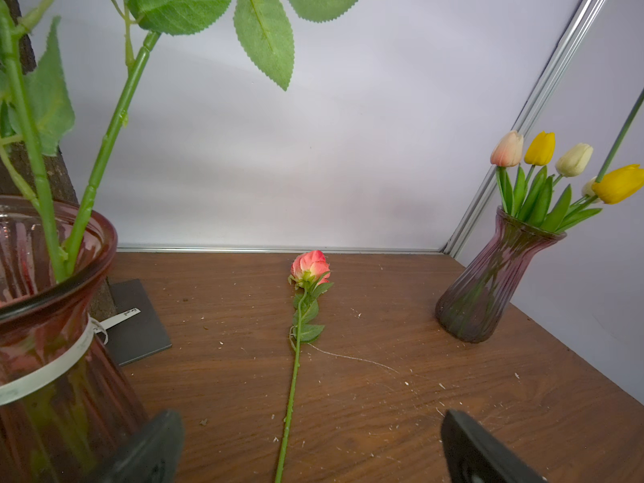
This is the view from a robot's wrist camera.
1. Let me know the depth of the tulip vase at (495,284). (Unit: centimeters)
~46.5 centimeters
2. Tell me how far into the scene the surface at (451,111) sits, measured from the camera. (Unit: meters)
~0.652 meters
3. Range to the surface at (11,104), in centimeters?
~11.1 centimeters
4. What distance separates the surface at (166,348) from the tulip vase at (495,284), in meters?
~0.508 meters
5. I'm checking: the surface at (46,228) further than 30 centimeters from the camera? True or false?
False
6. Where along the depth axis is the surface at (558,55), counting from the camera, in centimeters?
~68.0 centimeters
